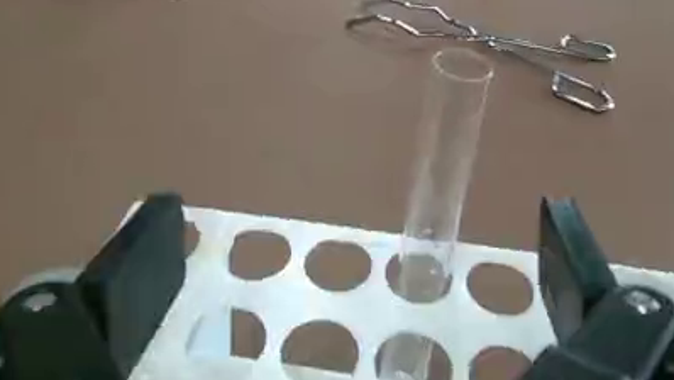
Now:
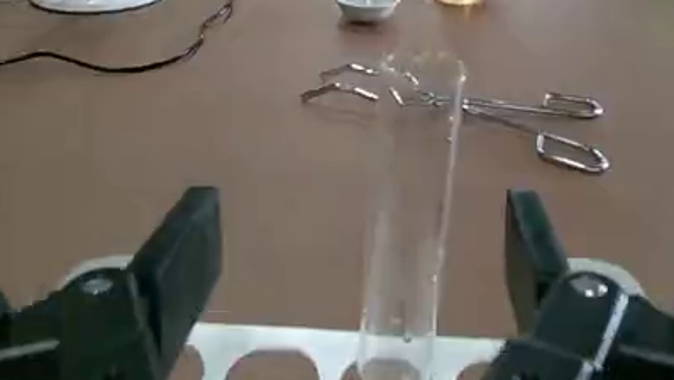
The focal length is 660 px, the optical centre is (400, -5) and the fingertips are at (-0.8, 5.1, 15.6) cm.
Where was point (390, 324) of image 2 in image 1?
[424, 233]
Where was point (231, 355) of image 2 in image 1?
[307, 242]
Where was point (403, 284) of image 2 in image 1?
[437, 202]
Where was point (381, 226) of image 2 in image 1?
[423, 169]
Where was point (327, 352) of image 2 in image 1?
[377, 246]
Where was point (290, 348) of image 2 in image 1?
[350, 241]
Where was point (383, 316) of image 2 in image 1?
[420, 227]
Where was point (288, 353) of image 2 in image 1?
[349, 244]
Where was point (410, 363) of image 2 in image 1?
[436, 259]
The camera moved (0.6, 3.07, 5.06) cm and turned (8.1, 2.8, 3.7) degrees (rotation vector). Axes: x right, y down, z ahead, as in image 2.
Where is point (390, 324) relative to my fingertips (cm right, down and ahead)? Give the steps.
In image 1: (424, 233)
Lens distortion: small, but there's too little parallax to triangulate reliably
Depth by eye ≈ 15.8 cm
Right of the camera = (x - centre x) × depth / focal length = (390 - 400) × 15.8 / 660 = -0.2 cm
Down from the camera = (y - centre y) × depth / focal length = (324 - (-5)) × 15.8 / 660 = 7.9 cm
From the fingertips = (right, down, depth) - fingertips = (-0.2, 7.9, 15.8) - (-0.8, 5.1, 15.6) = (0.6, 2.8, 0.2) cm
Between the fingers? no
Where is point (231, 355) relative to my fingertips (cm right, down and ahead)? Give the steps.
In image 1: (307, 242)
Lens distortion: small
Without the rotation = (307, 242) rotated by (-8.1, -2.8, -3.7) degrees = (287, 365)
Disparity in x = 287 - 231 = 56 px
Pixels from centre = 287 - 400 = -113 px
Depth = (focal length × move right - pixels from centre × move ahead) / disparity = (660 × 0.6 - (-113) × 5.06) / 56 = (396 - (-571.78)) / 56 = 967.78 / 56 = 17.3 cm
Right of the camera = (x - centre x) × depth / focal length = (231 - 400) × 17.3 / 660 = -4.4 cm
Down from the camera = (y - centre y) × depth / focal length = (355 - (-5)) × 17.3 / 660 = 9.4 cm
From the fingertips = (right, down, depth) - fingertips = (-4.4, 9.4, 17.3) - (-0.8, 5.1, 15.6) = (-3.6, 4.3, 1.7) cm
Between the fingers? no
